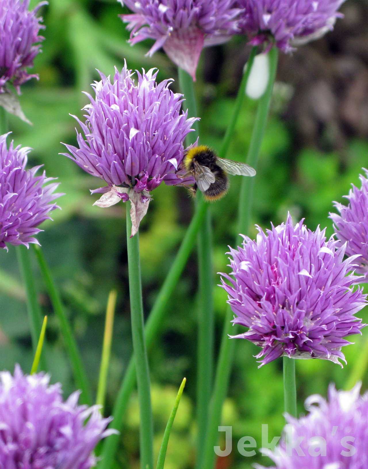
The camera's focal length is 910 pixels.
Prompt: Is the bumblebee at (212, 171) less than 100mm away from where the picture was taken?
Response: No.

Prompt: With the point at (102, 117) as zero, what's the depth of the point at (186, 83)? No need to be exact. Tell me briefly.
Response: 36mm behind.

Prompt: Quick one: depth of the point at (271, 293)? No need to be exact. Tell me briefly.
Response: Depth: 169mm.

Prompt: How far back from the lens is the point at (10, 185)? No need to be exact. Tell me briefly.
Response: 184mm or so.

